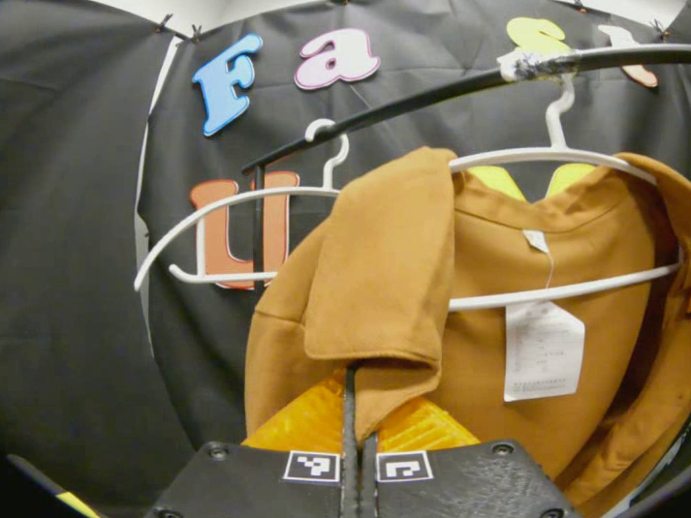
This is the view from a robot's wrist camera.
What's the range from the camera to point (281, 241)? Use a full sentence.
The range from the camera to point (281, 241) is 671 mm.
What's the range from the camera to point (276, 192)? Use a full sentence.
The range from the camera to point (276, 192) is 274 mm.
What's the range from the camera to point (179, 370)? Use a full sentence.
The range from the camera to point (179, 370) is 741 mm.
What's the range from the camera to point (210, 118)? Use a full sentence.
The range from the camera to point (210, 118) is 692 mm.
